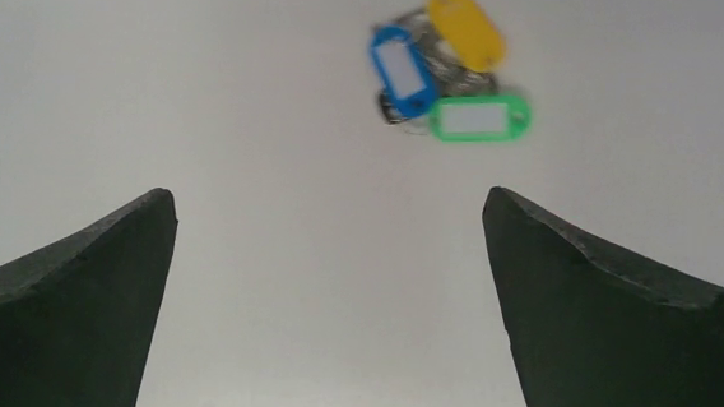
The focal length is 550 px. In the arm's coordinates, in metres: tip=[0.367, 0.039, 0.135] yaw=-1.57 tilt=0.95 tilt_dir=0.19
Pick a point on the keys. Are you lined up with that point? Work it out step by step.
Keys: at (445, 77)
Where the gripper would land if lowered straight down: (395, 177)
Gap right in the picture: about 0.026 m
Gap up in the picture: about 0.050 m
Picture right, in the arm's axes = (cos(yaw), sin(yaw)) = (cos(-1.57), sin(-1.57)) = (0.001, -1.000)
Picture up, in the arm's axes = (-sin(yaw), cos(yaw)) = (1.000, 0.001)
Move = gap right * picture right + gap up * picture up = 0.026 * (0.001, -1.000) + 0.050 * (1.000, 0.001) = (0.050, -0.026) m
Target = tip + move = (0.367, 0.039) + (0.050, -0.026) = (0.417, 0.013) m
Distance to move = sqrt(0.050^2 + (-0.026)^2) = 0.056 m
Lined up (within 0.02 m)? 0.056 >= 0.02, so no
